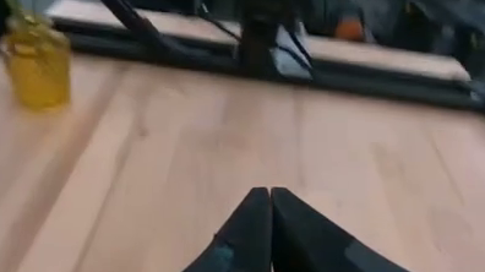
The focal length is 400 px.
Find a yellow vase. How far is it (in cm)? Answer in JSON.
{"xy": [32, 47], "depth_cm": 43.1}
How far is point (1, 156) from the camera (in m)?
0.40
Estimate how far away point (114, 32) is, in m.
0.61
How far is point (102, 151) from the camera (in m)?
0.43
